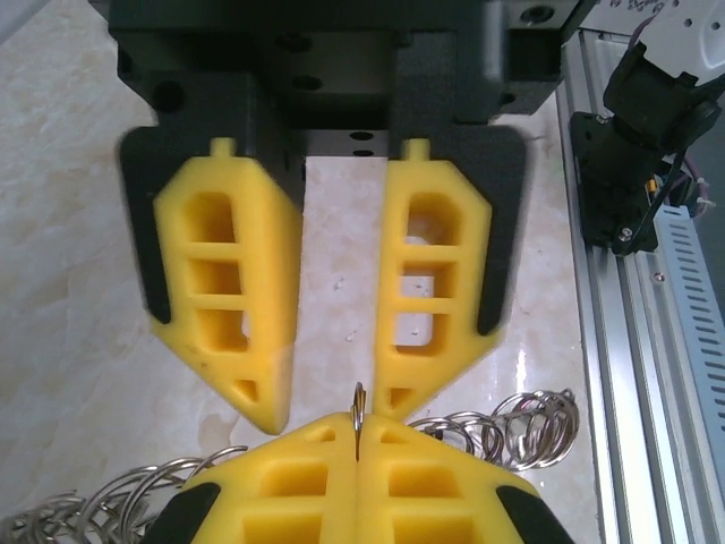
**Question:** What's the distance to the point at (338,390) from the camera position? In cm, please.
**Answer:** That's 34.8 cm.

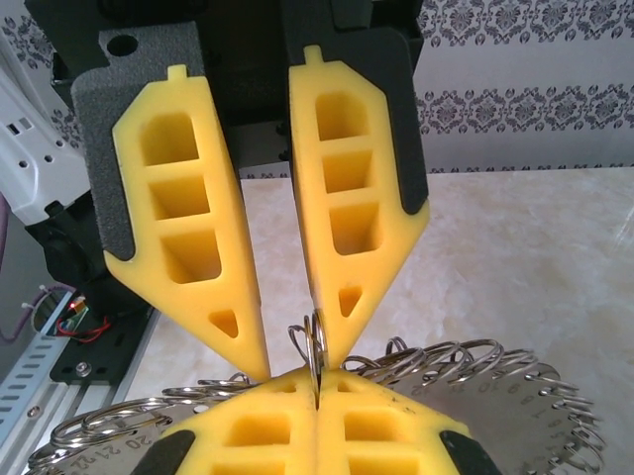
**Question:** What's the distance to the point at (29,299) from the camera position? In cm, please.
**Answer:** That's 45.4 cm.

